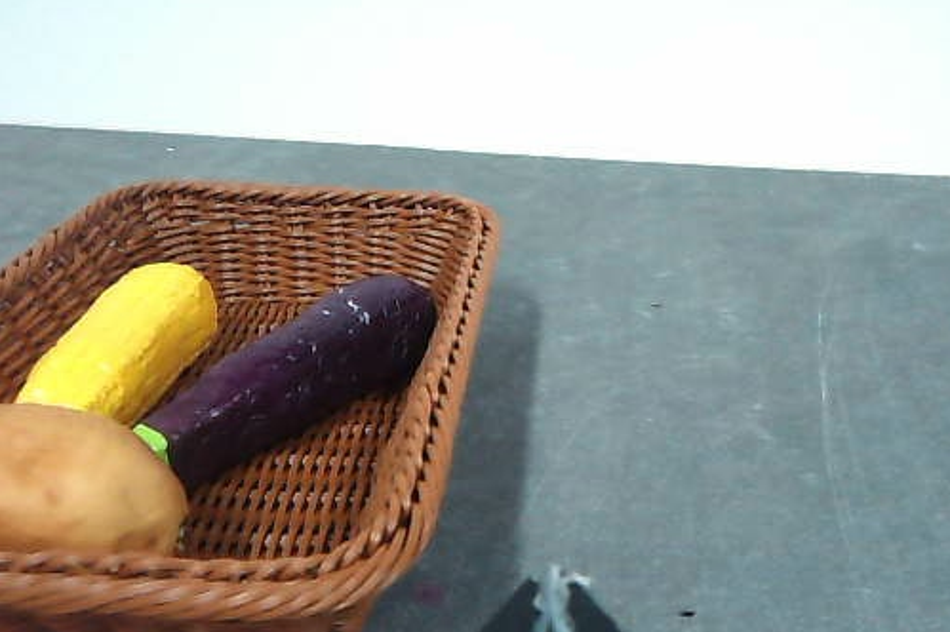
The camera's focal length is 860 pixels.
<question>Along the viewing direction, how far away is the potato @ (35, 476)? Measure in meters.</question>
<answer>0.232 m</answer>
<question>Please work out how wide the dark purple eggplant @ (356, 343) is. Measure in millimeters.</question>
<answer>38 mm</answer>
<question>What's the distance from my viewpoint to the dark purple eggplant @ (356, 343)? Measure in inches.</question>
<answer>13.7 in</answer>
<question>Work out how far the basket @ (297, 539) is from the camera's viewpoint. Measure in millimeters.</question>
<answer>299 mm</answer>
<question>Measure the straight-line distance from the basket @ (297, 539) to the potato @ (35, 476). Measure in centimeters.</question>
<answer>8.8 cm</answer>
